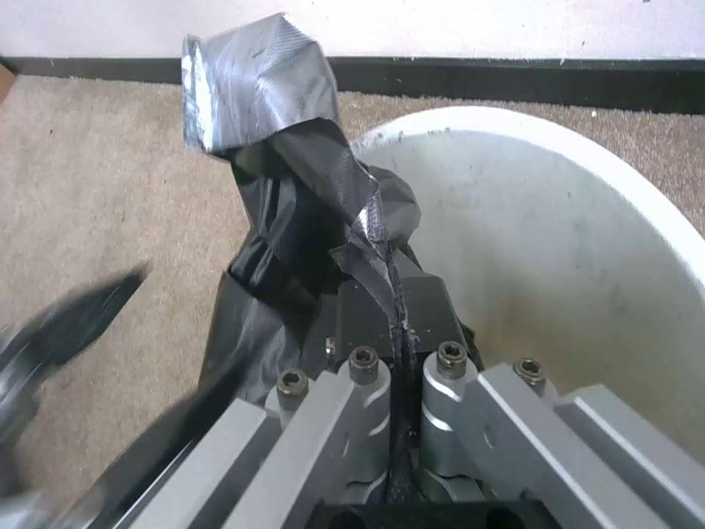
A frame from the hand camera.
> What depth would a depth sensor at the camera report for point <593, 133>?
17.6 inches
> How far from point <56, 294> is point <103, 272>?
5.2 inches
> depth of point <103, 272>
28.3 inches
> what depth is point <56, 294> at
29.6 inches
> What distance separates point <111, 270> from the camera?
28.0 inches
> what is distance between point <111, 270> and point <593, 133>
33.3 inches
